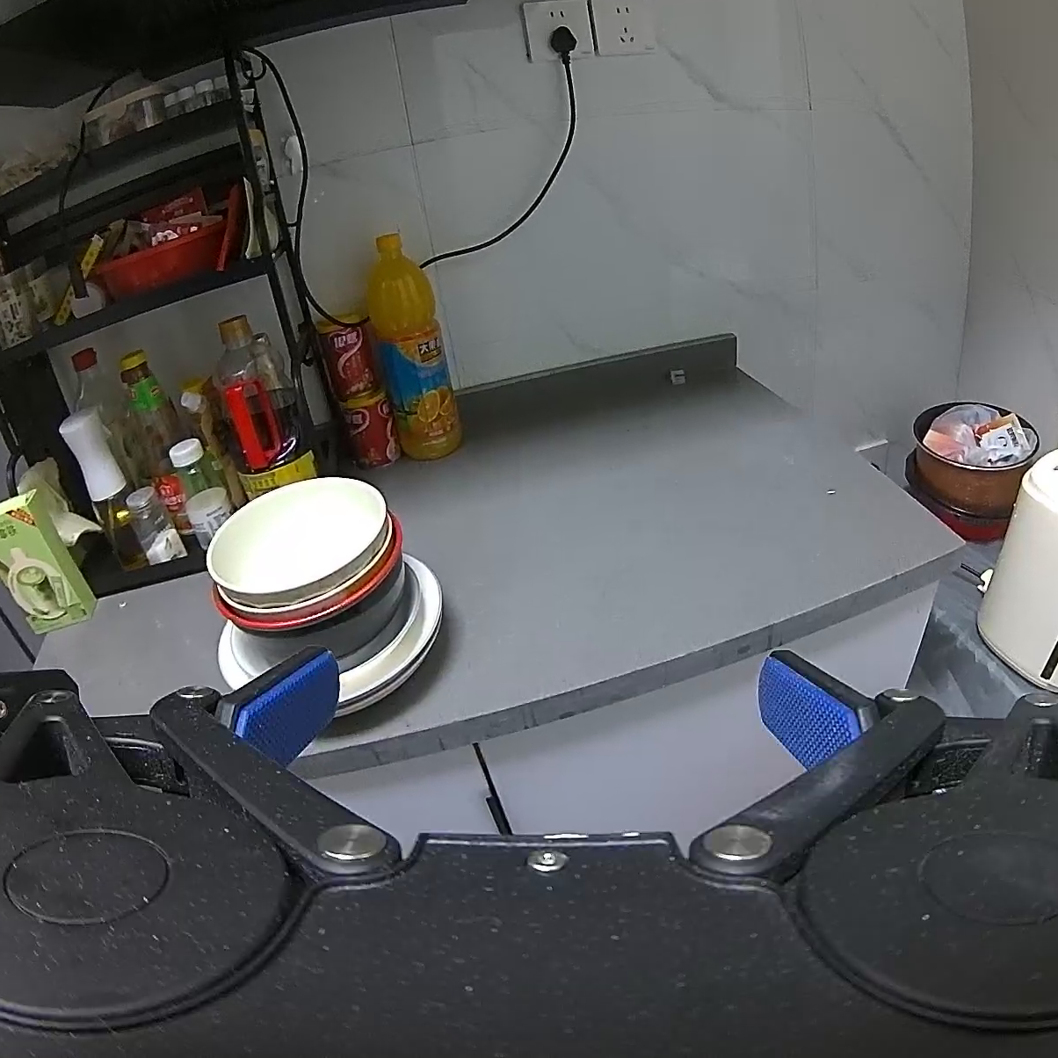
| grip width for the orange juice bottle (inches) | 3.0 |
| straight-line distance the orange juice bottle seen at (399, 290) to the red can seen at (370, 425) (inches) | 6.9 |
